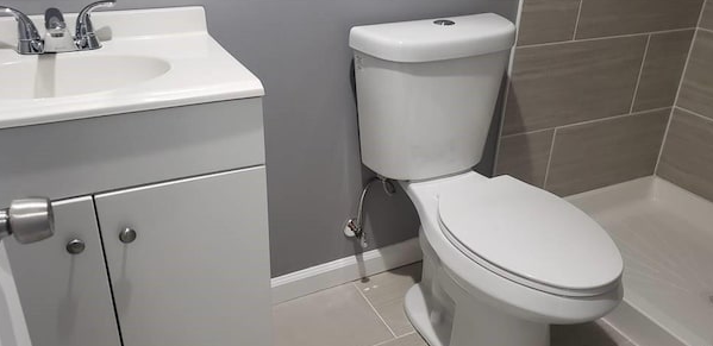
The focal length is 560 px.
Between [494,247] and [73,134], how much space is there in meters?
0.81

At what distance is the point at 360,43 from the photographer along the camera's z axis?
133 centimetres

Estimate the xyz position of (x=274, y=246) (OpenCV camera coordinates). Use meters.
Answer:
(-0.23, 0.21, 1.56)

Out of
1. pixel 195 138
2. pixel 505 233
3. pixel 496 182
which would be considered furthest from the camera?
pixel 496 182

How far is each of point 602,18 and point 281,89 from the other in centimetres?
103

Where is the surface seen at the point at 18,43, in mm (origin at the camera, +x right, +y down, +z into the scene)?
(-656, -252, 1083)

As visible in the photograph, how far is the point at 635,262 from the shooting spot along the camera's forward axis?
5.89 feet

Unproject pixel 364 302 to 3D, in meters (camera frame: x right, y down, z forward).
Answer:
(0.02, 0.39, 1.65)

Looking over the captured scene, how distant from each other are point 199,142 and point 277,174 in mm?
531

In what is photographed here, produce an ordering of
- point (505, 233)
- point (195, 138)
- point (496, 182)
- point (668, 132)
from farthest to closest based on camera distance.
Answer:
point (668, 132) > point (496, 182) > point (505, 233) > point (195, 138)

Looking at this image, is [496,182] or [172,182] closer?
[172,182]

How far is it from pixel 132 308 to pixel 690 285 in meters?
1.57

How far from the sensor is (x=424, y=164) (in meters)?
1.44

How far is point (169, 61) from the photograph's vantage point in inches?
41.9

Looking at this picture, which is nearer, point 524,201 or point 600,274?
point 600,274

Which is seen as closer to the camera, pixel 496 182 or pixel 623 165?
pixel 496 182

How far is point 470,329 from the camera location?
1346 millimetres

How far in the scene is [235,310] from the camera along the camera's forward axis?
1.15 metres

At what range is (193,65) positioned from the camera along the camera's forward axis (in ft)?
3.37

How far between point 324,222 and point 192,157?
70 cm

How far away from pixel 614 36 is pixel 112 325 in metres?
1.63

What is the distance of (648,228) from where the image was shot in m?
1.98

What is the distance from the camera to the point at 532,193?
4.51 feet
